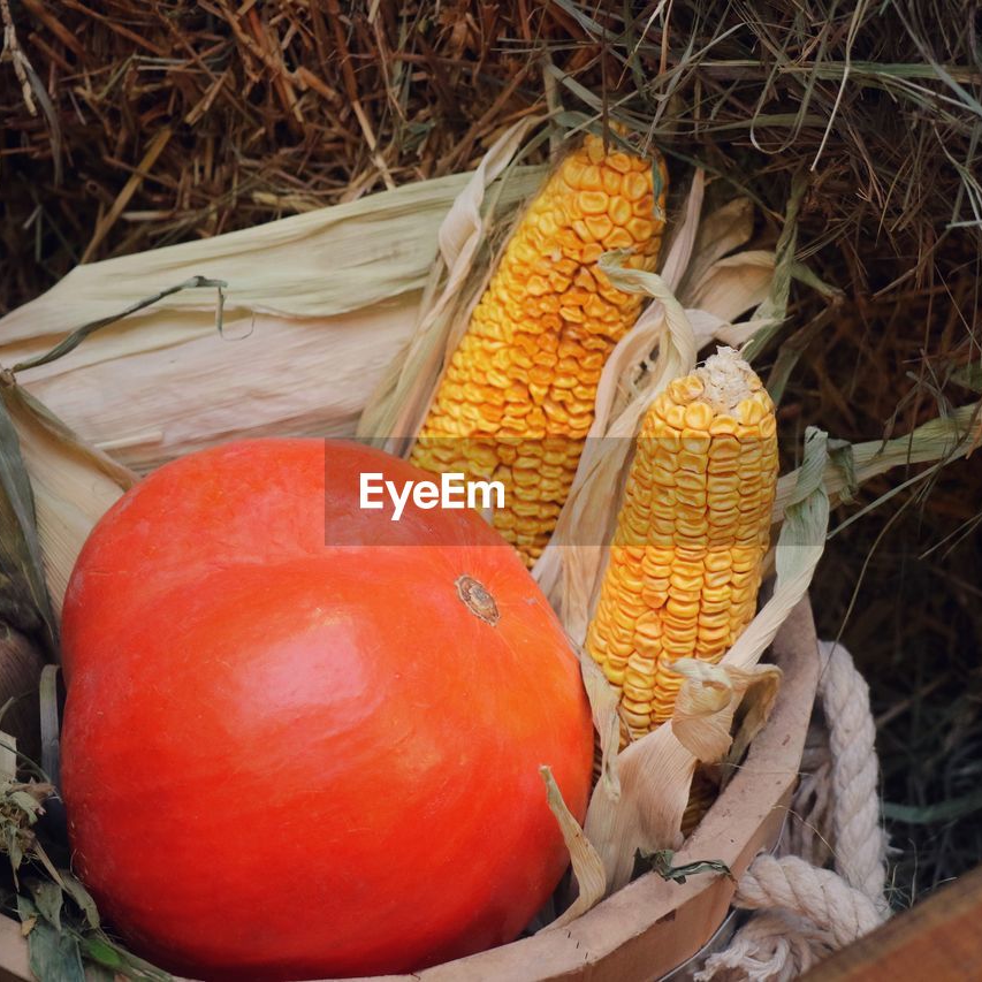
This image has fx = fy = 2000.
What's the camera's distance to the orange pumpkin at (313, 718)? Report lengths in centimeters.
around 64 centimeters
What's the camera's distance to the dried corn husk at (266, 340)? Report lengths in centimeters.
around 80 centimeters
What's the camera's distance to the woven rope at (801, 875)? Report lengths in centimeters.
around 69 centimeters
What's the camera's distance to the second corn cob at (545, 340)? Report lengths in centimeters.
around 76 centimeters
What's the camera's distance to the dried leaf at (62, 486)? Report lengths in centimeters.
around 76 centimeters
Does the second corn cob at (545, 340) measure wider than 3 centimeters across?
yes
